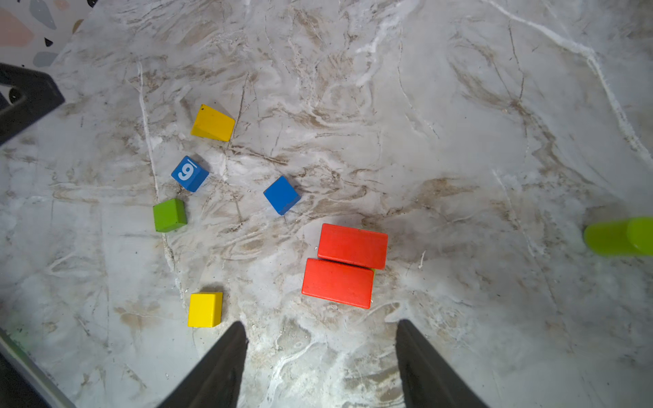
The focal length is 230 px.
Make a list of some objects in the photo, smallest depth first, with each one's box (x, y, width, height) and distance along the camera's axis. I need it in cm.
red block: [302, 258, 72, 51], 19.4 cm
red block: [318, 224, 70, 46], 20.0 cm
yellow block: [188, 292, 35, 35], 23.9 cm
blue cube: [264, 176, 36, 39], 25.4 cm
green cube: [153, 199, 34, 34], 26.7 cm
blue cube: [171, 156, 38, 36], 27.5 cm
yellow block: [191, 104, 44, 38], 28.1 cm

